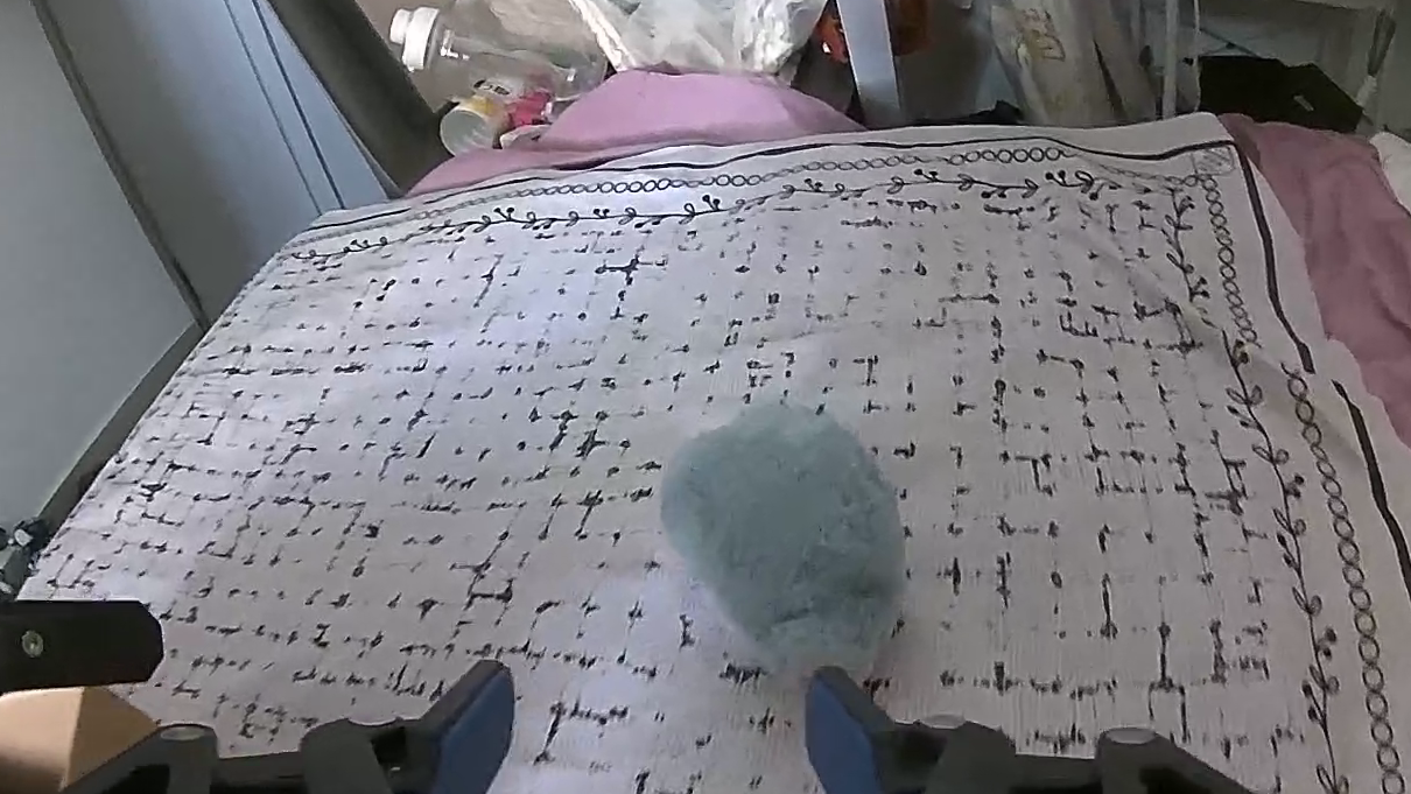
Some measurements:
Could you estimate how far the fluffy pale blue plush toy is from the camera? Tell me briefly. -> About 26.5 centimetres.
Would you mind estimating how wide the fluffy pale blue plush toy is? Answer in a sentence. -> It's about 8.7 centimetres across.
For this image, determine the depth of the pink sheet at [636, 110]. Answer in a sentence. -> I'd say 70.5 centimetres.
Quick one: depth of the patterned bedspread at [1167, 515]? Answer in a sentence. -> The camera is 30.1 centimetres from the patterned bedspread.
